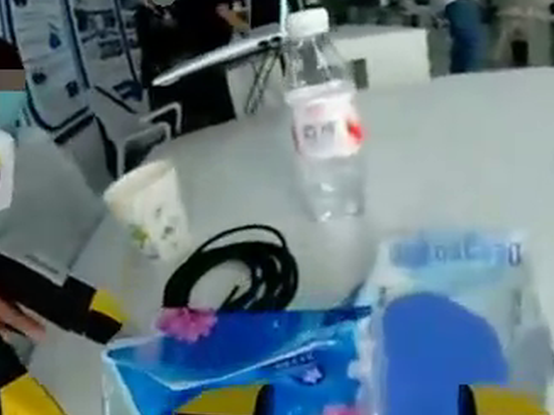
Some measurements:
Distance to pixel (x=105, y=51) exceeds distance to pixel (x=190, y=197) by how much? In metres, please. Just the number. 2.365
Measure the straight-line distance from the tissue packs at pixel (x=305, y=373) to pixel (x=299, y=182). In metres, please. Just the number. 0.275
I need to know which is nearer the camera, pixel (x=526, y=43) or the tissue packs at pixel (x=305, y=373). tissue packs at pixel (x=305, y=373)
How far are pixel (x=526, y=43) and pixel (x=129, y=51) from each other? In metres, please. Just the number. 4.720
